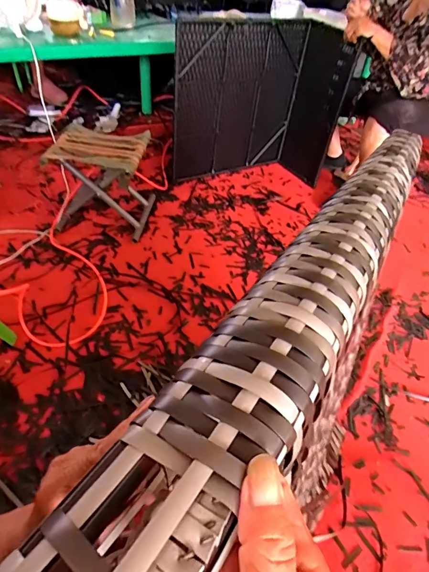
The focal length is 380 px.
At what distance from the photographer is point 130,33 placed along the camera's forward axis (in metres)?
1.504

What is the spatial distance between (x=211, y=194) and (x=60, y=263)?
71.7cm

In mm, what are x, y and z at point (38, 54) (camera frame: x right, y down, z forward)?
(-693, -911, 1478)

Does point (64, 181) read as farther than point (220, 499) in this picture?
Yes

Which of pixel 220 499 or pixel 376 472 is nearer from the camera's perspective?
pixel 220 499

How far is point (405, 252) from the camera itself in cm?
144.2

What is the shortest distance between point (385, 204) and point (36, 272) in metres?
1.129

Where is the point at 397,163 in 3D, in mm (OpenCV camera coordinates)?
(187, -125, 384)

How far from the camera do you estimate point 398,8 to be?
1.428 m

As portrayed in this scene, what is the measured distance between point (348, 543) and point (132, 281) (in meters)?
0.871

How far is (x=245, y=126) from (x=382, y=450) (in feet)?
4.488

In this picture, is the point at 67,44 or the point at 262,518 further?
the point at 67,44

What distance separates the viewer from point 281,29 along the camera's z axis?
145.6 centimetres

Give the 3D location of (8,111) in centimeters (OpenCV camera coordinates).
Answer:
(-110.6, -93.9, 202.0)

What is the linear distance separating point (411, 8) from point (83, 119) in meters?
1.605

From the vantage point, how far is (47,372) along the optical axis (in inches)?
36.91

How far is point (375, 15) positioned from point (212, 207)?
39.06 inches

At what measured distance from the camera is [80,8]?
4.655 feet

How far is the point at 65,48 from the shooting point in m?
1.443

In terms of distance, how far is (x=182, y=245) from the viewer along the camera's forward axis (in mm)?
1383

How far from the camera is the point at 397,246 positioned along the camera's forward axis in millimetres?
1454

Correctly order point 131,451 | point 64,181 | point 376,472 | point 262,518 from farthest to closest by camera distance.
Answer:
1. point 64,181
2. point 376,472
3. point 131,451
4. point 262,518

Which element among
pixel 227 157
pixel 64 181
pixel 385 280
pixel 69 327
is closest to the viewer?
pixel 69 327
